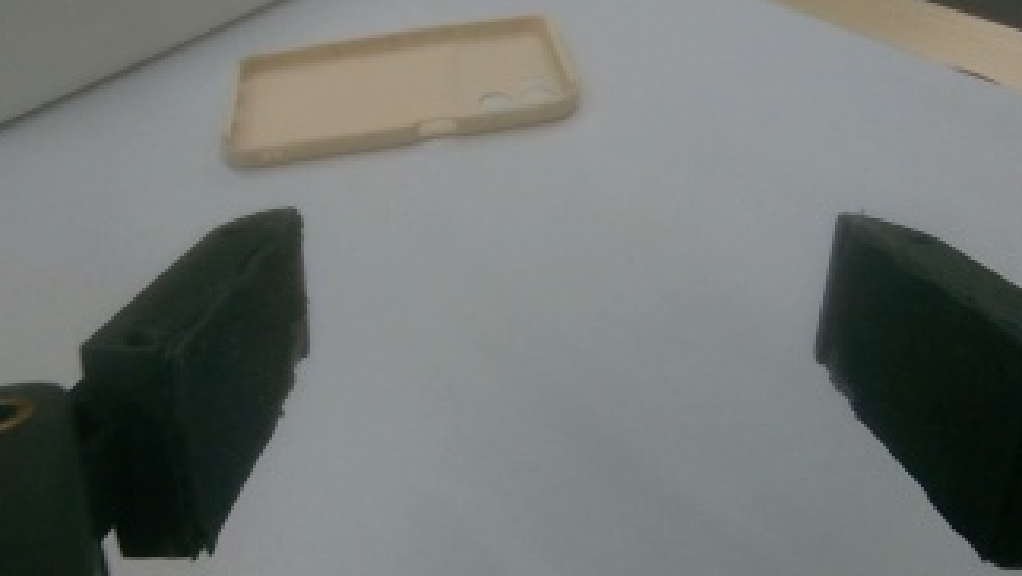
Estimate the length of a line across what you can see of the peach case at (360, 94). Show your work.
True span: about 17.0 cm
Edge pixels: (229, 115), (566, 63)
Span in the image = sqrt((566 - 229)^2 + (115 - 63)^2) = 341 px
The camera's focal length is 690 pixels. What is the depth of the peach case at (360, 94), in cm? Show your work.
Distance from the camera = focal length * true span / span in the image = 690 * 17.0 / 341 = 34.4 cm
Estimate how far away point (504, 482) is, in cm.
20.6
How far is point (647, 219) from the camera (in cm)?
27.7
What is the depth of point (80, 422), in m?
0.06
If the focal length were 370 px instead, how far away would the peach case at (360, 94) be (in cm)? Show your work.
Distance from the camera = focal length * true span / span in the image = 370 * 17.0 / 341 = 18.4 cm
